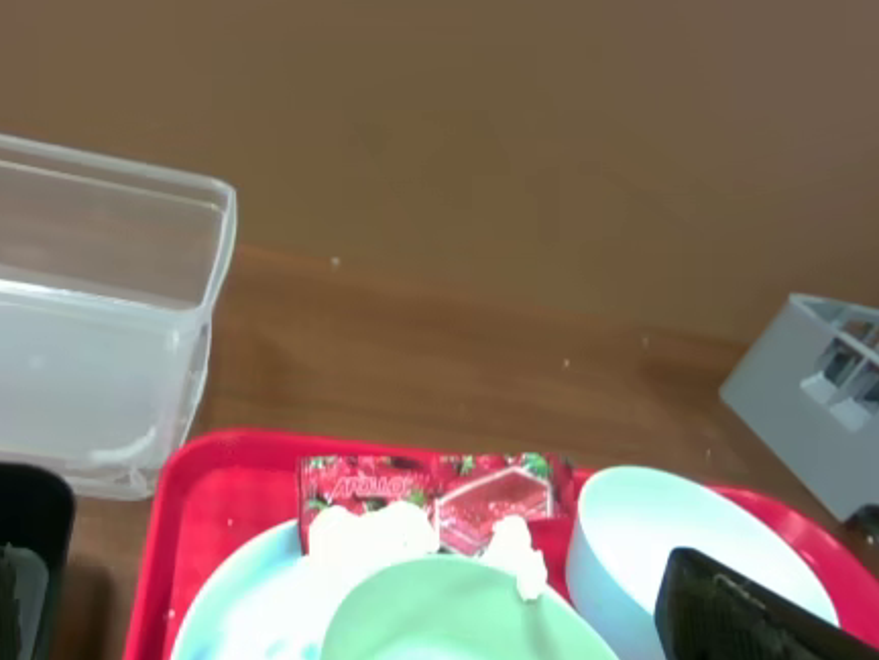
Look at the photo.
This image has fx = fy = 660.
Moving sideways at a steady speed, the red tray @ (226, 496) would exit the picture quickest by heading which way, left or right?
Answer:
Left.
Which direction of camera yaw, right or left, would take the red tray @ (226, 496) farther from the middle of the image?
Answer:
Right.
